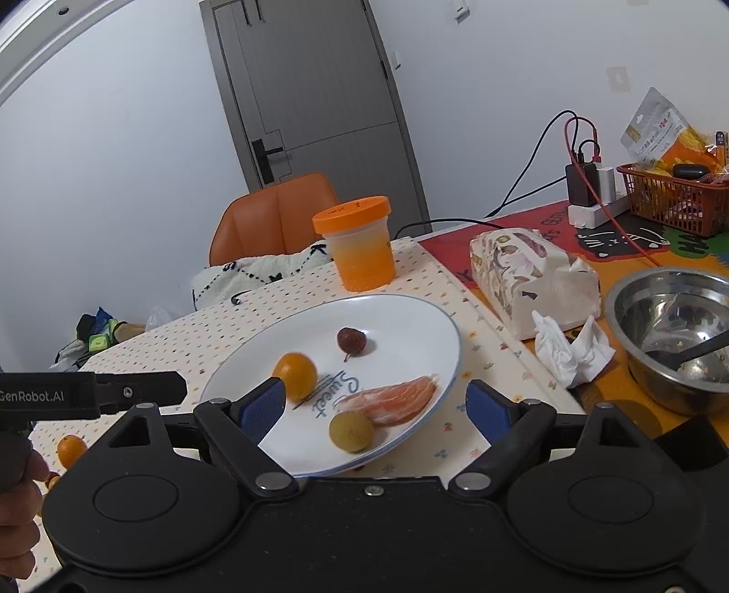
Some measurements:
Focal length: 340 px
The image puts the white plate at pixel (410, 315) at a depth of 287 millimetres.
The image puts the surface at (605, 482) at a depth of 47 millimetres.
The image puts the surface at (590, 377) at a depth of 195 millimetres.
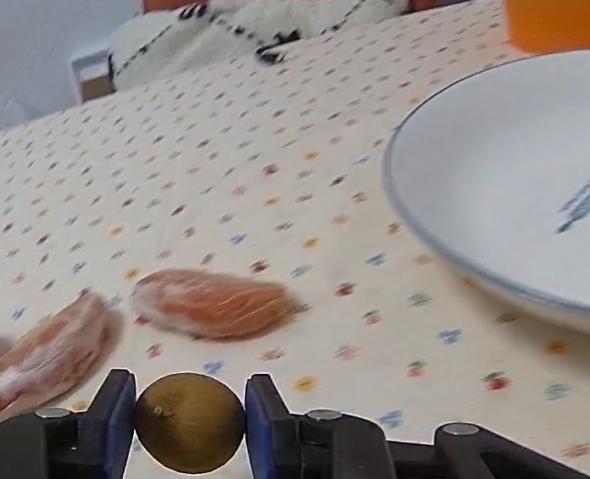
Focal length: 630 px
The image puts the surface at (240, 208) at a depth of 330 millimetres.
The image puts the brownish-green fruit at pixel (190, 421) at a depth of 122 millimetres.
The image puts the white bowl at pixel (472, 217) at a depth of 260 millimetres.
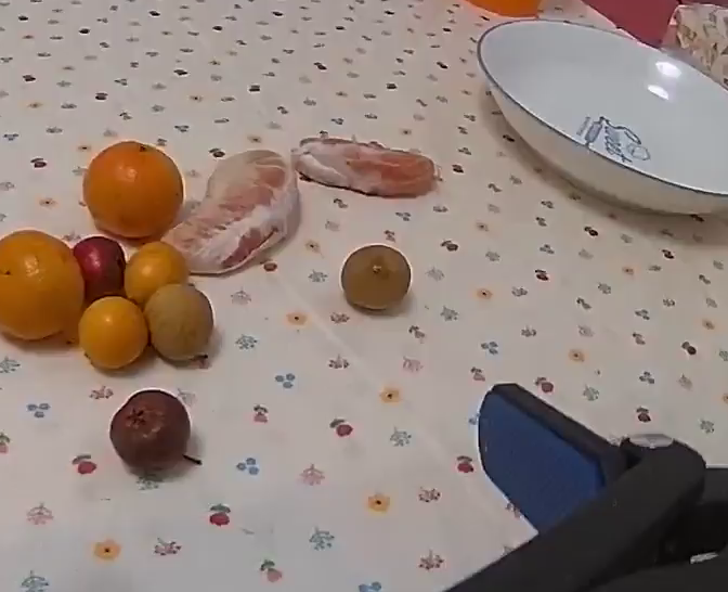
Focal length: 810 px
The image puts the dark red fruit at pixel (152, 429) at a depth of 239 millimetres.
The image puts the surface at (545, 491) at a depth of 122 millimetres.
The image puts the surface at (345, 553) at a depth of 245 millimetres.
